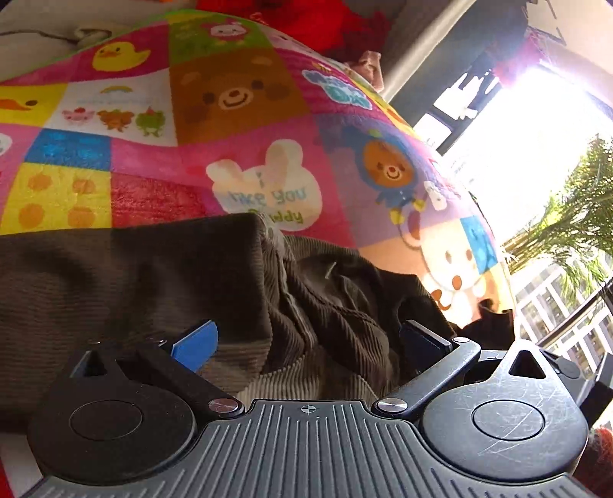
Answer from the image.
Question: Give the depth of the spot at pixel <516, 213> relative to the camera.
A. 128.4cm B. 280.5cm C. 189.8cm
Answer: C

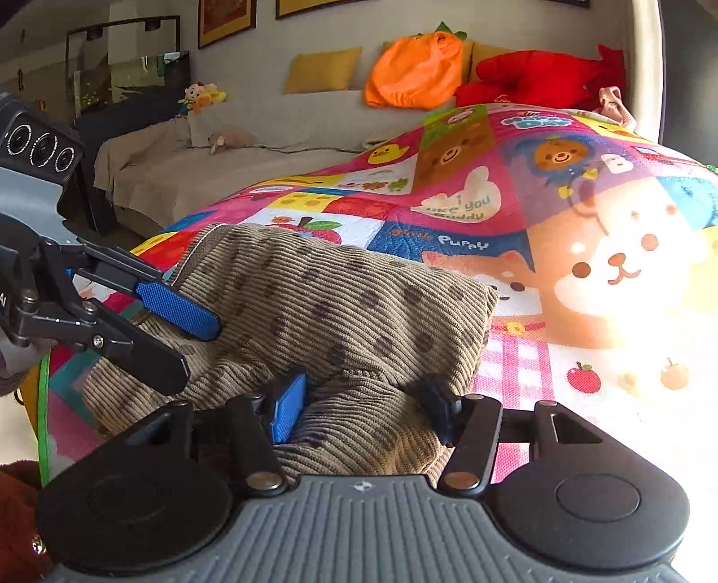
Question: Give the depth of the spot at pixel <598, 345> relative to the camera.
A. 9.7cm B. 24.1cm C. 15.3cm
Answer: B

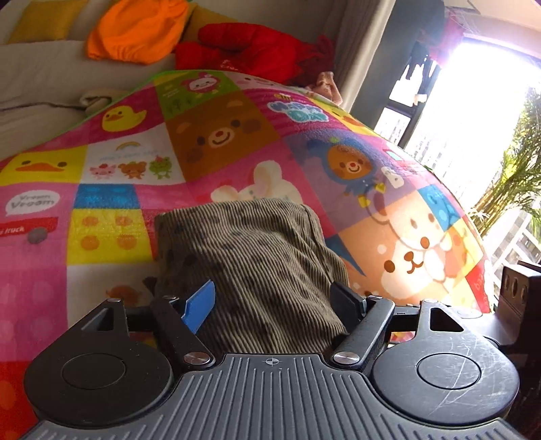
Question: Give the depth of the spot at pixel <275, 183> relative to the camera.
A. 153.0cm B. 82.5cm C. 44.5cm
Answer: C

